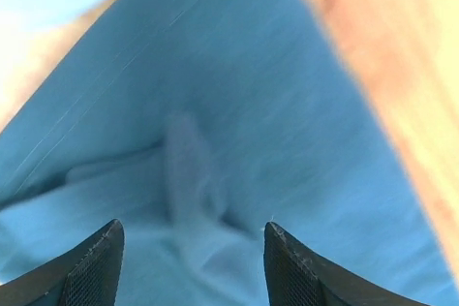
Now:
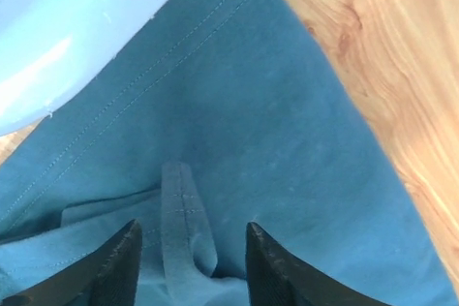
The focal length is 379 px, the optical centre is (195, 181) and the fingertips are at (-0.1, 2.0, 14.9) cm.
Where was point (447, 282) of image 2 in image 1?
[432, 233]
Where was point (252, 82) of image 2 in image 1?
[248, 36]
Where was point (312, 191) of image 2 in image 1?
[306, 142]
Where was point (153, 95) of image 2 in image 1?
[155, 49]
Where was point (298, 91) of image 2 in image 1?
[291, 44]
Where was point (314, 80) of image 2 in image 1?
[304, 33]
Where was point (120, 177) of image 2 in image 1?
[125, 134]
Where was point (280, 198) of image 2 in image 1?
[277, 150]
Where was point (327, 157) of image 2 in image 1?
[318, 110]
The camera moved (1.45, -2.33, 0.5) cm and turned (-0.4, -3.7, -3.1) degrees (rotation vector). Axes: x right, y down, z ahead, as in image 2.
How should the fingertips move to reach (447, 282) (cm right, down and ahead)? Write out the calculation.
Same point in image 1: (432, 233)
Lens distortion: small
Without the rotation = (432, 233) rotated by (0.4, 3.7, 3.1) degrees = (464, 246)
Shift in y = 246 − 282 = -36 px
Pixels from centre = 246 − 181 = 65 px
Depth = (focal length × move down − pixels from centre × move ahead) / shift = (379 × (-2.33) − 65 × 0.5) / (-36) = (-883.07 − 32.5) / (-36) = -915.57 / (-36) = 25.4 cm
Right of the camera ≈ 17.2 cm
Down from the camera ≈ 6.8 cm
From the fingertips = (right, down, depth) − fingertips = (17.2, 6.8, 25.4) − (-0.1, 2.0, 14.9) = (17.3, 4.8, 10.5) cm
Would the fingertips close on that exact spot? no
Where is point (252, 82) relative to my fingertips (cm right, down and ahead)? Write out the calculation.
Same point in image 1: (248, 36)
Lens distortion: small
Without the rotation = (248, 36) rotated by (0.4, 3.7, 3.1) degrees = (281, 35)
Shift in y = 35 − 82 = -47 px
Pixels from centre = 35 − 181 = -146 px
Depth = (focal length × move down − pixels from centre × move ahead) / shift = (379 × (-2.33) − (-146) × 0.5) / (-47) = (-883.07 − (-73)) / (-47) = -810.07 / (-47) = 17.2 cm
Right of the camera = (x − centre x) × depth / focal length = (252 − 195) × 17.2 / 379 = 2.6 cm
Down from the camera = (y − centre y) × depth / focal length = (82 − 181) × 17.2 / 379 = -4.5 cm
From the fingertips = (right, down, depth) − fingertips = (2.6, -4.5, 17.2) − (-0.1, 2.0, 14.9) = (2.7, -6.5, 2.3) cm
Would the fingertips close on that exact spot? no
